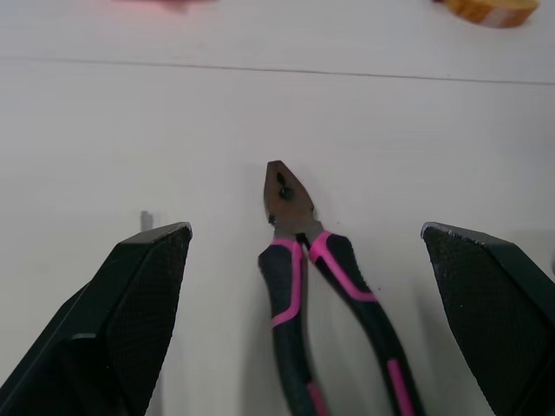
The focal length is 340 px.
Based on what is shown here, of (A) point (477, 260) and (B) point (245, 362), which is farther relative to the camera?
(B) point (245, 362)

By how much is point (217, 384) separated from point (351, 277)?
7.6 centimetres

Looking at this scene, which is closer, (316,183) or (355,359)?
(355,359)

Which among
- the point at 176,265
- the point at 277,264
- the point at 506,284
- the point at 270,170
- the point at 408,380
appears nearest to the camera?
the point at 506,284

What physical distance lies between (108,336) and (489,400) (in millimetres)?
77

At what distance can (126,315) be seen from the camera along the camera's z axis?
0.062 m

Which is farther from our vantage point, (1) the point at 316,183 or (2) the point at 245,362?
(1) the point at 316,183

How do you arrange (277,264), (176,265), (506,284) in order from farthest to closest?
1. (277,264)
2. (176,265)
3. (506,284)

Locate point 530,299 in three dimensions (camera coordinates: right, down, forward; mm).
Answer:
(46, 17, 61)

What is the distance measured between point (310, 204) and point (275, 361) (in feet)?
0.270

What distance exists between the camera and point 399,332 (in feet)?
0.523

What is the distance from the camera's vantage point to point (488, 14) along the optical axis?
377 millimetres

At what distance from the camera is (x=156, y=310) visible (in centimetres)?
7.5

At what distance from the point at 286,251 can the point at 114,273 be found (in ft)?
0.358

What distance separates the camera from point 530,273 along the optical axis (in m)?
0.066

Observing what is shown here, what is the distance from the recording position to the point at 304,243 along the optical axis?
182 millimetres

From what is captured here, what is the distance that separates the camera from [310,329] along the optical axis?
0.516 ft

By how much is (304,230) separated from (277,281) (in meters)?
0.032

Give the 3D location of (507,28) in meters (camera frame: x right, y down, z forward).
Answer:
(0.260, -0.203, 0.383)

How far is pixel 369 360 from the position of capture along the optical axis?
151mm

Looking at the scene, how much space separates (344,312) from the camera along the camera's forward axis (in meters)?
0.163

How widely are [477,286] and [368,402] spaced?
0.091 m

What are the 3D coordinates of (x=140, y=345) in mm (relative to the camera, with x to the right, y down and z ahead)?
(-27, 27, 67)
